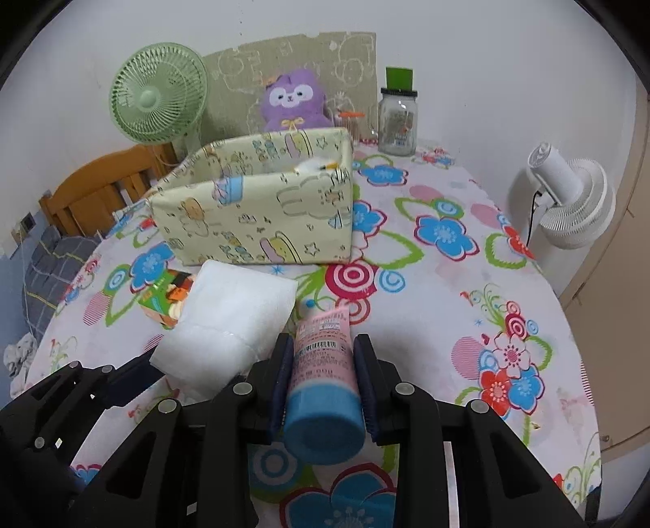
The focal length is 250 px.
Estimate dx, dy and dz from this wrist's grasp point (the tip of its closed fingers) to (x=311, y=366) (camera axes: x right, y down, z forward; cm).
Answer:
(-0.6, -0.3, -3.7)

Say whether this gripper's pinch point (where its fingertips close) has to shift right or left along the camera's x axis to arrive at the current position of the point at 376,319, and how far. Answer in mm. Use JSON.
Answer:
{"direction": "right", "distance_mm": 43}

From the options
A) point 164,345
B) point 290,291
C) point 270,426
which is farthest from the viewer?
point 290,291

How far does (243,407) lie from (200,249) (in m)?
0.210

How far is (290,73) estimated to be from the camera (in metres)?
0.427

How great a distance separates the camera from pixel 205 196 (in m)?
0.186

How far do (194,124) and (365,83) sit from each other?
1.276 ft

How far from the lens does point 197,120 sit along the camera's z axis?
1.209ft

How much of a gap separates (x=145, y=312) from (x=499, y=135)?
2.750 feet

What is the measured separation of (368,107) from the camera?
489mm

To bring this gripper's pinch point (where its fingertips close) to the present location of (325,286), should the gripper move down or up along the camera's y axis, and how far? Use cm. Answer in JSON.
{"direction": "up", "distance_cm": 2.9}

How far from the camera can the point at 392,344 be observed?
0.184 m

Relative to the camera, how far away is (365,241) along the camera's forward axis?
0.270 m

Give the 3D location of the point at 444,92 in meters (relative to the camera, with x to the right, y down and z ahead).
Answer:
(0.295, -0.452, 0.429)

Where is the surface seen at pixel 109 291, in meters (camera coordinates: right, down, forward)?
(-0.297, 0.018, 0.252)

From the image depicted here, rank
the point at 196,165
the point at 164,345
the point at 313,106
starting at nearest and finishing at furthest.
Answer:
the point at 164,345, the point at 196,165, the point at 313,106

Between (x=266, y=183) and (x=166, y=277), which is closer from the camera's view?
(x=266, y=183)

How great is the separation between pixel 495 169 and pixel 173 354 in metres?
0.815

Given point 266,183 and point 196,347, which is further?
point 266,183

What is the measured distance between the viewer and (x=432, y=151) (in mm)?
477

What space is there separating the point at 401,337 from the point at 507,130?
69.1cm

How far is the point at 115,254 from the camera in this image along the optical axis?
0.309 m

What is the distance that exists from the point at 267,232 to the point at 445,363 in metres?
0.185

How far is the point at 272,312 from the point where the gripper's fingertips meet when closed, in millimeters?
35

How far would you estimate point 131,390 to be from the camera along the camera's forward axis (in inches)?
3.70

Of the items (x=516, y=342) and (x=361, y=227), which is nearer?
(x=516, y=342)

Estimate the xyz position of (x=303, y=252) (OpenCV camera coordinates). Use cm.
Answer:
(-1.8, -2.4, 23.2)
